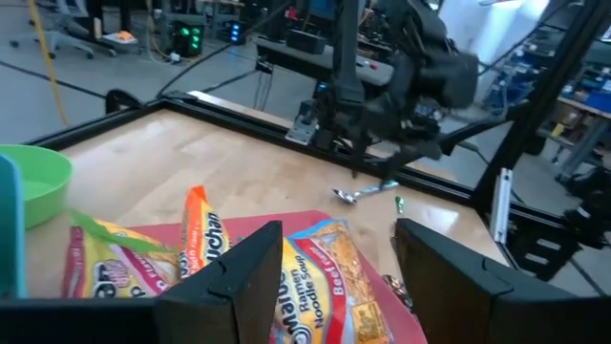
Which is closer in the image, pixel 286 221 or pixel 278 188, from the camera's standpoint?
pixel 286 221

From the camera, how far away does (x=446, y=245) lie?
0.266ft

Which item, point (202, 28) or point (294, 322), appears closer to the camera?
point (294, 322)

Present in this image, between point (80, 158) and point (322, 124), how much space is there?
426mm

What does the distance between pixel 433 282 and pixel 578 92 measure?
4.932 m

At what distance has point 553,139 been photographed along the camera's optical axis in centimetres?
433.2

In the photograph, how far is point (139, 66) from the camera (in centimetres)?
367.2

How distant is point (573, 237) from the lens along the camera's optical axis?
0.645 m

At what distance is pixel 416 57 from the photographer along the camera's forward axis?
1.447 feet

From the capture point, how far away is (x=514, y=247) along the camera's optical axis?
2.208ft

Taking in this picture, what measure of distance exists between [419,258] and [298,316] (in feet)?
0.619

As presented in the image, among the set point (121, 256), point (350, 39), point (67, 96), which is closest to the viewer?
point (121, 256)

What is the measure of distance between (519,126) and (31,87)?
3292mm

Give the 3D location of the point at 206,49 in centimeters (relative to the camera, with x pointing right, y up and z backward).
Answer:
(-167.0, 207.4, -506.6)

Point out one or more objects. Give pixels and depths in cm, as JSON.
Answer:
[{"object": "ramen packets", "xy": [315, 287], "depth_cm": 26.6}]

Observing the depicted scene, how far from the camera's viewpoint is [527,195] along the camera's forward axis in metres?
3.138

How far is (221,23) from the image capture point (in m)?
5.508

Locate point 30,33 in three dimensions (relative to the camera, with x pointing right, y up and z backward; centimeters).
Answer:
(-315.1, 160.1, -347.5)
